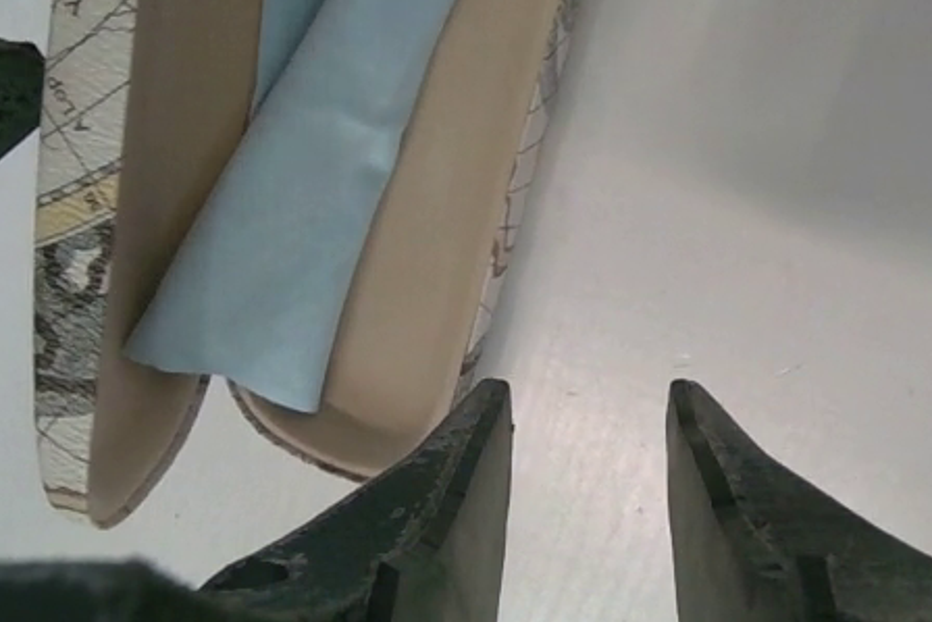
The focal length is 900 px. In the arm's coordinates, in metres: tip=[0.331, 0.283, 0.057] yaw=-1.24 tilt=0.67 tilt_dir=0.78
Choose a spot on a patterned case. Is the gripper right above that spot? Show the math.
Patterned case: pixel (73, 236)
Spot straight below the gripper: (666, 307)
Gap right in the image ≈ -0.077 m
Gap up in the image ≈ 0.028 m
Image right, in the arm's axes = (cos(yaw), sin(yaw)) = (cos(-1.24), sin(-1.24)) = (0.325, -0.946)
Image up, in the arm's axes = (-sin(yaw), cos(yaw)) = (0.946, 0.325)
Move = gap right × image right + gap up × image up = -0.077 × (0.325, -0.946) + 0.028 × (0.946, 0.325) = (0.001, 0.082) m
Goal = tip + move = (0.331, 0.283) + (0.001, 0.082) = (0.332, 0.365) m
Length of the move = √(0.001² + 0.082²) = 0.082 m
Lined up (within 0.02 m)? 0.082 ≥ 0.02, so no
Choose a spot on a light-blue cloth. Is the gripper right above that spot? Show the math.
Light-blue cloth: pixel (238, 323)
Spot straight below the gripper: (666, 307)
Gap right in the image ≈ -0.077 m
Gap up in the image ≈ 0.002 m
Image right, in the arm's axes = (cos(yaw), sin(yaw)) = (cos(-1.24), sin(-1.24)) = (0.325, -0.946)
Image up, in the arm's axes = (-sin(yaw), cos(yaw)) = (0.946, 0.325)
Move = gap right × image right + gap up × image up = -0.077 × (0.325, -0.946) + 0.002 × (0.946, 0.325) = (-0.023, 0.073) m
Goal = tip + move = (0.331, 0.283) + (-0.023, 0.073) = (0.308, 0.356) m
Length of the move = √((-0.023)² + 0.073²) = 0.077 m
Lined up (within 0.02 m)? 0.077 ≥ 0.02, so no
